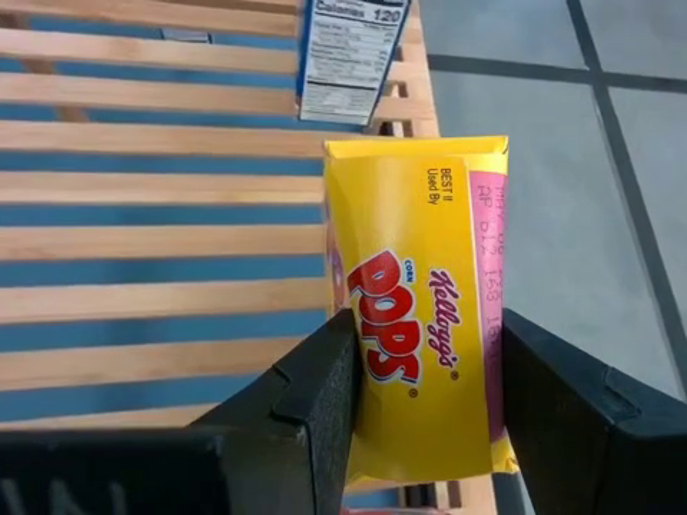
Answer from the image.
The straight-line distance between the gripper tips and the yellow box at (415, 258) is 26 millimeters.
